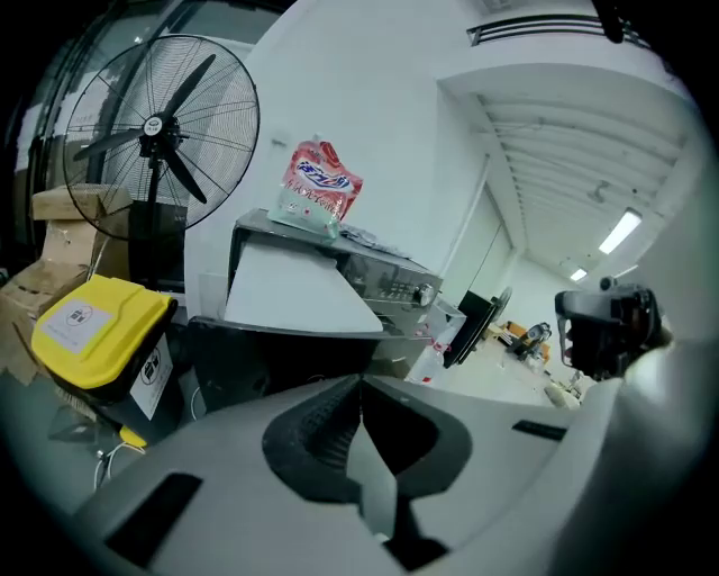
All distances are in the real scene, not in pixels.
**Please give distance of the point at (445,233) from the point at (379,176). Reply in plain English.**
My estimate is 1.01 meters.

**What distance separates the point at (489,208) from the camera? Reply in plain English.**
Somewhere near 2.15 meters.

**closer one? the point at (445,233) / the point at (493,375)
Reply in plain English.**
The point at (445,233) is nearer.

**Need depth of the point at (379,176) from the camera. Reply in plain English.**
It's roughly 1.03 meters from the lens.

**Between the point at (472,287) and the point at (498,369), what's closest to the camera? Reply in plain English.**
The point at (498,369).

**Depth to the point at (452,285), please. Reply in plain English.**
It's roughly 2.37 meters from the lens.

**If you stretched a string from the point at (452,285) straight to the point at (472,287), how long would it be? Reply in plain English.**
~0.92 meters

